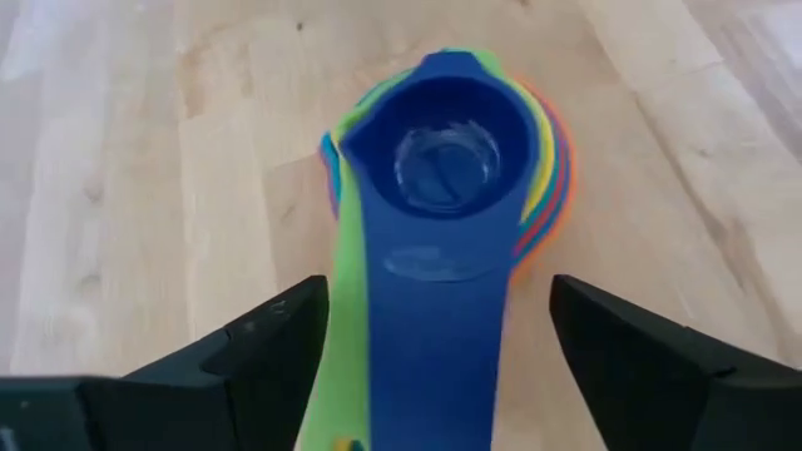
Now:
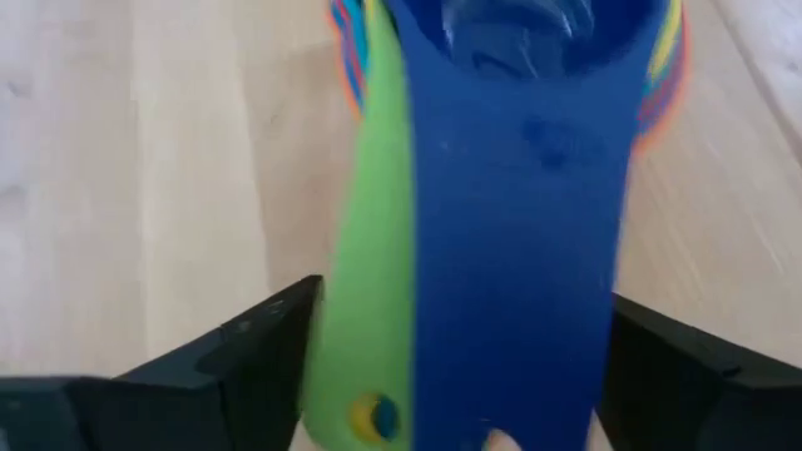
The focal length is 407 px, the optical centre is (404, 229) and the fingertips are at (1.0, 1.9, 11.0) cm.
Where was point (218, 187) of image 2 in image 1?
[246, 267]
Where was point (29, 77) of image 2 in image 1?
[101, 185]
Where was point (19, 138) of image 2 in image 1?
[95, 235]
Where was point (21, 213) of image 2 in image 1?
[97, 295]
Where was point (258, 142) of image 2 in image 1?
[276, 229]
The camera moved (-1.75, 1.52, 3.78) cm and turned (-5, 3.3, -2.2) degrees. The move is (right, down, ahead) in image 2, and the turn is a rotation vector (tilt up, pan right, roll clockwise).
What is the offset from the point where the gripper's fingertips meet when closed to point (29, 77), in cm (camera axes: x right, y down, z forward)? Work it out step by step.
Match in image 1: (101, 185)
Lens distortion: small
With the camera's turn undone = (101, 185) rotated by (5, -3.3, 2.2) degrees = (61, 133)
Parallax in y = 133 - 77 = 56 px
Pixels from centre = 133 - 229 = -96 px
Depth = (focal length · move down - pixels from centre · move ahead) / parallax = (407 · 1.52 - (-96) · 3.78) / 56 = (618.64 - (-362.88)) / 56 = 981.52 / 56 = 17.5 cm
Right of the camera ≈ -16.3 cm
Down from the camera ≈ -6.6 cm
Offset = (right, down, depth) - fingertips = (-16.3, -6.6, 17.5) - (1.0, 1.9, 11.0) = (-17.3, -8.5, 6.5) cm
Would closing now pinch that exact spot? no
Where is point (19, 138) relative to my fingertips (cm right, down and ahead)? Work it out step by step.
Match in image 1: (95, 235)
Lens distortion: small
With the camera's turn undone = (95, 235) rotated by (5, -3.3, 2.2) degrees = (56, 186)
Parallax in y = 186 - 138 = 48 px
Pixels from centre = 186 - 229 = -43 px
Depth = (focal length · move down - pixels from centre · move ahead) / parallax = (407 · 1.52 - (-43) · 3.78) / 48 = (618.64 - (-162.54)) / 48 = 781.18 / 48 = 16.3 cm
Right of the camera ≈ -15.6 cm
Down from the camera ≈ -3.7 cm
Offset = (right, down, depth) - fingertips = (-15.6, -3.7, 16.3) - (1.0, 1.9, 11.0) = (-16.6, -5.6, 5.3) cm
Would closing now pinch that exact spot? no
